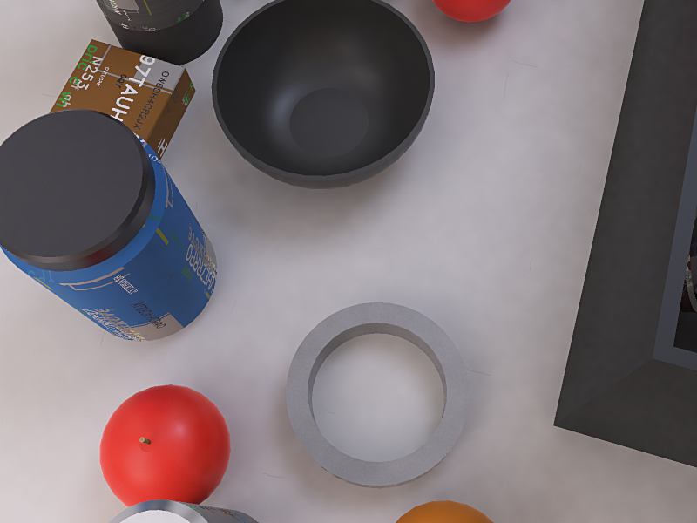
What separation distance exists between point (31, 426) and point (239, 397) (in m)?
0.122

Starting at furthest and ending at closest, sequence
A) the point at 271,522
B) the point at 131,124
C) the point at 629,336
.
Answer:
1. the point at 131,124
2. the point at 271,522
3. the point at 629,336

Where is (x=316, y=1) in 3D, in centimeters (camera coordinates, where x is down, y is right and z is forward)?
(-16.4, -2.0, 47.1)

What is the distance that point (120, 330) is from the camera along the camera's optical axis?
42.1 centimetres

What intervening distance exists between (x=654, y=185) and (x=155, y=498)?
27.6 cm

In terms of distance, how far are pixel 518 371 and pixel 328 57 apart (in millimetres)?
237

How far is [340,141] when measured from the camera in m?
0.483

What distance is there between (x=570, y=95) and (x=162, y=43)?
270 mm

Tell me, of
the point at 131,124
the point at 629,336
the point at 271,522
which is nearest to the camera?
the point at 629,336

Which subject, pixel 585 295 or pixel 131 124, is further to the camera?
pixel 131 124

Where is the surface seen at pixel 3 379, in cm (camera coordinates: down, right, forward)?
(7.0, -20.6, 44.5)

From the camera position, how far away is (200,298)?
436mm

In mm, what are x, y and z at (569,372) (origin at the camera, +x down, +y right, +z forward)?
(61, 122, 413)

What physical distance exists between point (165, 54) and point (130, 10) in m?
0.046

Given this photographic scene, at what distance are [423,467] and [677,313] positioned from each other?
6.84 inches

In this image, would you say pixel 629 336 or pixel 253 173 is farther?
pixel 253 173

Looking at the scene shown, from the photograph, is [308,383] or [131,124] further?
[131,124]

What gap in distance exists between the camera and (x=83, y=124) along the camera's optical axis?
34.6cm

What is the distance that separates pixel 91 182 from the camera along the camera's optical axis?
0.336 meters

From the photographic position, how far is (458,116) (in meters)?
0.489

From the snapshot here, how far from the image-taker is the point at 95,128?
1.132 feet

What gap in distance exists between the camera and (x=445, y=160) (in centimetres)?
47.9

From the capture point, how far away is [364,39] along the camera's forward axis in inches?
19.11
